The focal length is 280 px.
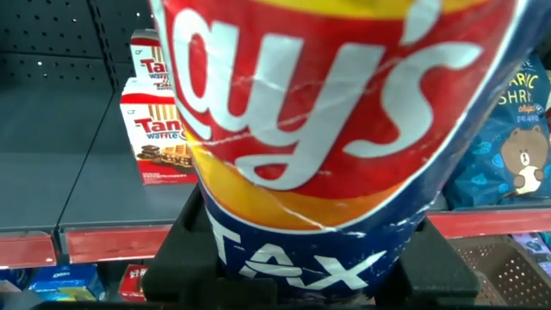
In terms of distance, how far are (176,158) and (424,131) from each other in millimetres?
325

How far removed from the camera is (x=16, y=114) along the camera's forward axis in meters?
0.418

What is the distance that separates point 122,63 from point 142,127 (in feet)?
0.752

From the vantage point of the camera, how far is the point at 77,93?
18.34 inches

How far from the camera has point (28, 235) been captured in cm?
30.5

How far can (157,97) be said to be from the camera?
0.930ft

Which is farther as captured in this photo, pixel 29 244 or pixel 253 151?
pixel 29 244

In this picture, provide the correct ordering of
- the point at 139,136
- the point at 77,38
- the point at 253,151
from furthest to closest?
the point at 77,38, the point at 139,136, the point at 253,151

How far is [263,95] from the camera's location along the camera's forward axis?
0.134 feet

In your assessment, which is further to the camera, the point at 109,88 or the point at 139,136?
the point at 109,88

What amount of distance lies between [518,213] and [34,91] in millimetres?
762

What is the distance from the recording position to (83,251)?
31.9 cm

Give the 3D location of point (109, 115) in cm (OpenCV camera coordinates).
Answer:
(-25.4, -6.0, 44.3)

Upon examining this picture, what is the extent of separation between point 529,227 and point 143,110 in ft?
1.818

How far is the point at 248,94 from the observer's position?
4.1 cm

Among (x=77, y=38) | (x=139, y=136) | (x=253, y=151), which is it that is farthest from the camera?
(x=77, y=38)

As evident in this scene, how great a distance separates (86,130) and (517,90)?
617mm

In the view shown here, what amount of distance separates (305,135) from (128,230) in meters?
0.338

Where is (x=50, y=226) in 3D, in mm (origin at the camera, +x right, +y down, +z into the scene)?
(-246, 80, 314)

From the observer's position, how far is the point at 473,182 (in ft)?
1.258

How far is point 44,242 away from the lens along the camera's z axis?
308 millimetres

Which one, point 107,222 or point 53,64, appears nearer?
point 107,222

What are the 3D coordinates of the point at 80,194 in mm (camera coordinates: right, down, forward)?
(-234, 48, 345)
